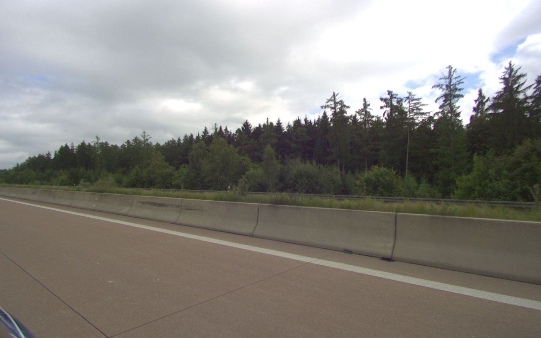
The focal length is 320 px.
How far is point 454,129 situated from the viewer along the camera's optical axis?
6340 cm

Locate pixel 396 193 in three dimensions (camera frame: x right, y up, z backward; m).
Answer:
(13.34, -2.48, -33.43)

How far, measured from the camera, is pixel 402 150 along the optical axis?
74.4m

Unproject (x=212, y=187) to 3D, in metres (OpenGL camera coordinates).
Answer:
(-12.11, -3.67, -65.35)

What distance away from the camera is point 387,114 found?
3086 inches

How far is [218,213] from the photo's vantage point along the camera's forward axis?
9.03 m

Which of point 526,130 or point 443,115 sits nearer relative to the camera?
point 526,130

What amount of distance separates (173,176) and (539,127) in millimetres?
79519

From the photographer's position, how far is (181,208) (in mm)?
10266

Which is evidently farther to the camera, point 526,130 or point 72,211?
point 526,130

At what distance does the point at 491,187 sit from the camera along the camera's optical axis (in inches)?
1342

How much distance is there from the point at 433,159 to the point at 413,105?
12439 millimetres

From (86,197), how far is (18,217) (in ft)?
11.7

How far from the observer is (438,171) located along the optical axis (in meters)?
71.9

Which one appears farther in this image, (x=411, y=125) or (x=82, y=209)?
(x=411, y=125)

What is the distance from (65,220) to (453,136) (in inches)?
2698

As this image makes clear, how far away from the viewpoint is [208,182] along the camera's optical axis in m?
65.0

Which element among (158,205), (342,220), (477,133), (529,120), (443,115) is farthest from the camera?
(477,133)

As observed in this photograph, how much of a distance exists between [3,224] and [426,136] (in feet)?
254

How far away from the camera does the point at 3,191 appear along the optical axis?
30.3 meters

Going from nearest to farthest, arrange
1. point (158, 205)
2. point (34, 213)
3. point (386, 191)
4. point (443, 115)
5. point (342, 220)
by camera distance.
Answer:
1. point (342, 220)
2. point (158, 205)
3. point (34, 213)
4. point (386, 191)
5. point (443, 115)

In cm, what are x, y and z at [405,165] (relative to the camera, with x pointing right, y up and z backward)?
(3256, 92, -7629)

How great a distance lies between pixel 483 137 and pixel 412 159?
59.6 feet
